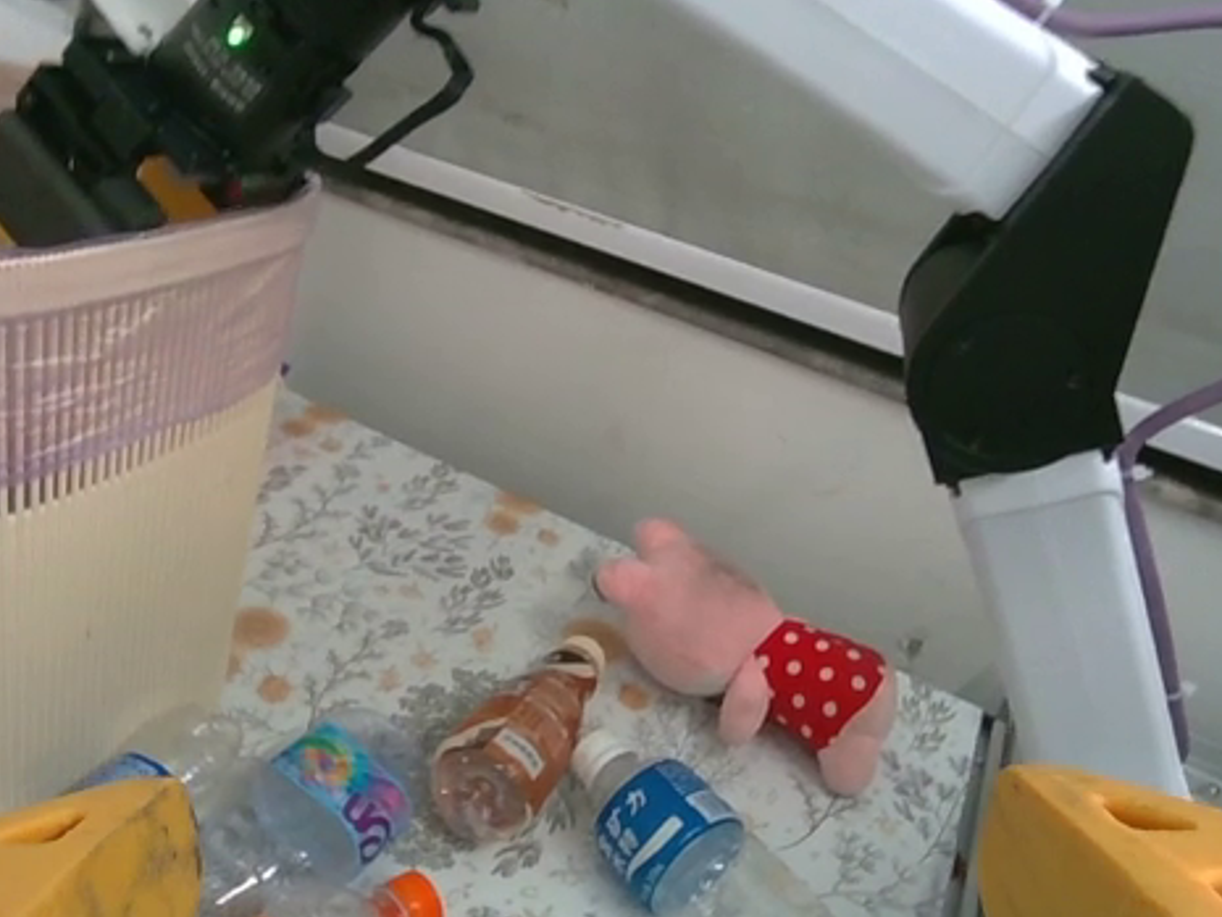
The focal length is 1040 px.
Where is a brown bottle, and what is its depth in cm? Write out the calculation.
Position in the image: (505, 755)
Endpoints: (497, 694), (566, 763)
Apparent span = sqrt((566 - 497)^2 + (763 - 694)^2) = 98 px
True span ≈ 5.0 cm
Depth = focal length * true span / apparent span = 1040 * 5.0 / 98 = 53.1 cm
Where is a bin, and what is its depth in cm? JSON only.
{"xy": [3, 450], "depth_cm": 35.9}
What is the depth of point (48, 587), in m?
0.408
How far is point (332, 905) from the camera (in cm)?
44.8
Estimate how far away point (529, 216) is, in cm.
87.2
